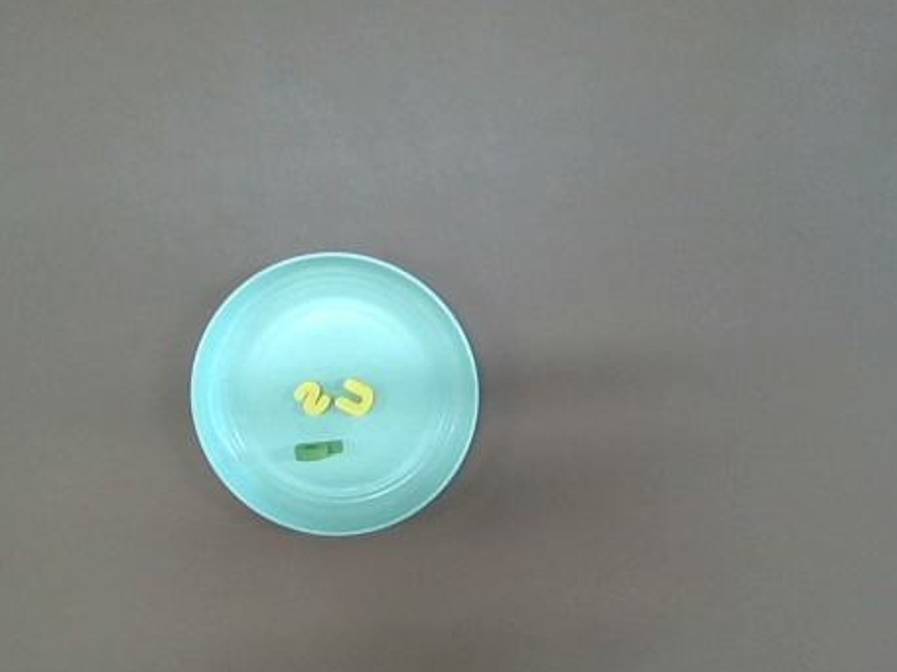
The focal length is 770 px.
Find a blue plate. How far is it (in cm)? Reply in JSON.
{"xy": [324, 454], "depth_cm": 55.5}
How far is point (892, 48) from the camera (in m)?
0.497
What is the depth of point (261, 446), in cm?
55.4
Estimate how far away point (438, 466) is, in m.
0.544
